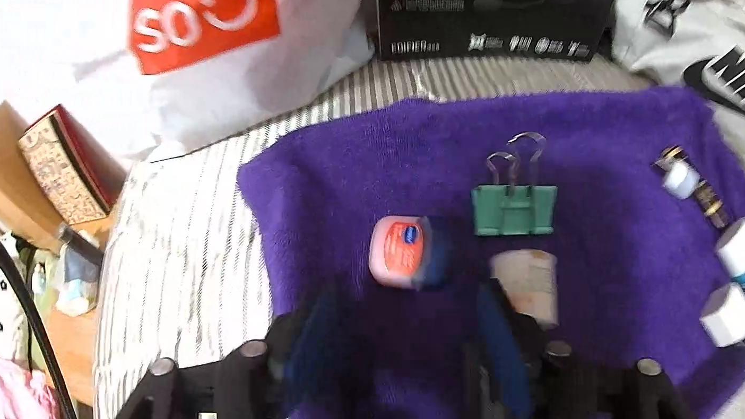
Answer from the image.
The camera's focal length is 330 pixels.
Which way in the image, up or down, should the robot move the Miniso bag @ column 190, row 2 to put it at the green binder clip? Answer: Down.
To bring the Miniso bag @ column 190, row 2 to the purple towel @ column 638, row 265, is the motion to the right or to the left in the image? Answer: Right.
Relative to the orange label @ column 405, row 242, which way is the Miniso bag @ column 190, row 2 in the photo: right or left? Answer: Left.
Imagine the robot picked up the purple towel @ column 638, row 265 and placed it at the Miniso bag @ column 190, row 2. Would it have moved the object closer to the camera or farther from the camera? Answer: Closer.
